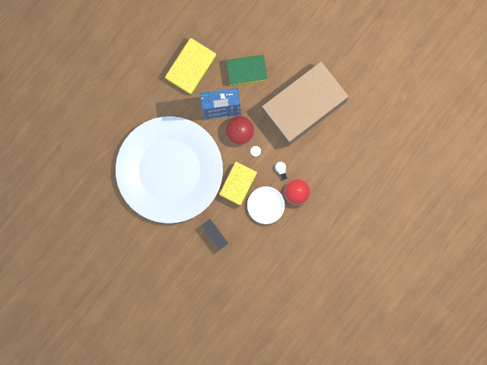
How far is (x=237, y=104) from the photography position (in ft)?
11.657

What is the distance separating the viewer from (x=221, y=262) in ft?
12.150

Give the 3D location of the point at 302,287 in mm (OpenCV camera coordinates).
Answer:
(137, 243, 3697)

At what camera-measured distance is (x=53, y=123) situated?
3.736 meters

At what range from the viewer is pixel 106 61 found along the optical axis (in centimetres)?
374.8

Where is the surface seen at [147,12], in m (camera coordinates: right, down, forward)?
(-0.228, -0.402, 3.757)

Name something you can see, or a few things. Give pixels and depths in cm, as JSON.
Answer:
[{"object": "plate", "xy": [169, 169], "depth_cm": 371.9}, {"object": "sponge", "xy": [246, 70], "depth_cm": 370.3}]

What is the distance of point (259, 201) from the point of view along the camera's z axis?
12.175 feet

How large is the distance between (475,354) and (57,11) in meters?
1.270

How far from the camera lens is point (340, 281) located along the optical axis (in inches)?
145.56

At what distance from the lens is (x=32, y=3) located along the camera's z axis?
3.761m

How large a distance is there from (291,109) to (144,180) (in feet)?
1.268

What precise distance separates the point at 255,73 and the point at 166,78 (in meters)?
0.209

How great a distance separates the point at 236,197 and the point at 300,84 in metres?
0.302

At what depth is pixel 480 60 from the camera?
3740mm
